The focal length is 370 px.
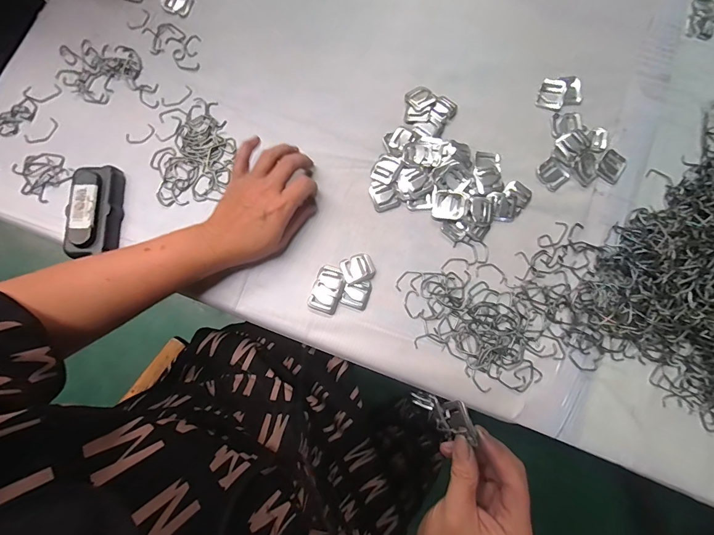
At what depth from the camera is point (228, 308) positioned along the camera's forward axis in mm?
404

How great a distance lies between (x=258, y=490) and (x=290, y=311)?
17.2 centimetres

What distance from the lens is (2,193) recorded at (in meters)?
0.424

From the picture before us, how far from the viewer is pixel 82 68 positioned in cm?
45.1

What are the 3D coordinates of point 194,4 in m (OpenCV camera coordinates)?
(-0.209, -0.338, 0.474)

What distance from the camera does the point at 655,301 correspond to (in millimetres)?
386

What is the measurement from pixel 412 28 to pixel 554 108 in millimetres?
207

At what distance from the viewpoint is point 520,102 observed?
0.454 meters

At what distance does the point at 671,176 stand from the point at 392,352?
386mm

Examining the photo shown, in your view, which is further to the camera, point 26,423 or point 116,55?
point 116,55

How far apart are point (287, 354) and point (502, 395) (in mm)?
259

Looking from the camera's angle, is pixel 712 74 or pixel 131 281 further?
pixel 712 74

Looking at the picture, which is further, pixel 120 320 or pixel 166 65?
pixel 166 65

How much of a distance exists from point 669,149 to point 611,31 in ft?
0.566

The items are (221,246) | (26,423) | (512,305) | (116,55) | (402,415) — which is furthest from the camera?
(402,415)

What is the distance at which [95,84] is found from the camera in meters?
0.449

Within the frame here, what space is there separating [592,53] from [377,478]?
0.625m

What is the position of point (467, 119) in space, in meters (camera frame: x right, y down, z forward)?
(0.133, -0.179, 0.446)

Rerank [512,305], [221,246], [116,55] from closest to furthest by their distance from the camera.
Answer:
[221,246] → [512,305] → [116,55]

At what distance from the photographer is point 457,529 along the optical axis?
0.259 metres

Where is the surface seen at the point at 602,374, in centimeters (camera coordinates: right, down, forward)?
(26.2, 11.4, 39.3)

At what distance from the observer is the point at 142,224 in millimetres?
417

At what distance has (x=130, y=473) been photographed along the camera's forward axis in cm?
21.7
